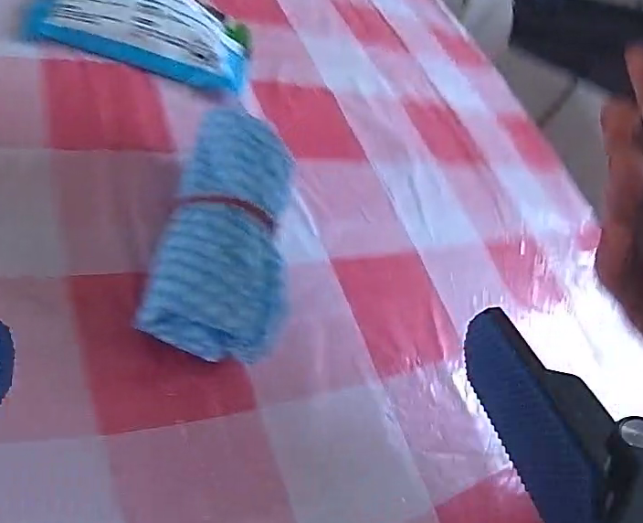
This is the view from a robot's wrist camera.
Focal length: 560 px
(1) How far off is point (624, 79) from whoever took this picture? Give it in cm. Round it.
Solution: Measured from the camera, point (624, 79) is 21 cm away.
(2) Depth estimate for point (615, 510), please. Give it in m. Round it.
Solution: In camera coordinates, point (615, 510) has a depth of 0.06 m.
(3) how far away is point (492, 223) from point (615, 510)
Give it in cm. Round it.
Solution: Measured point to point, point (615, 510) and point (492, 223) are 28 cm apart.
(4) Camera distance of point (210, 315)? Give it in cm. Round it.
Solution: Point (210, 315) has a depth from the camera of 16 cm.
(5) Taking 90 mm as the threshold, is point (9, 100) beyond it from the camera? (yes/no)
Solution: yes
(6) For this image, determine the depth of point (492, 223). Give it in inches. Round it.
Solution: Point (492, 223) appears at a camera distance of 13 in.
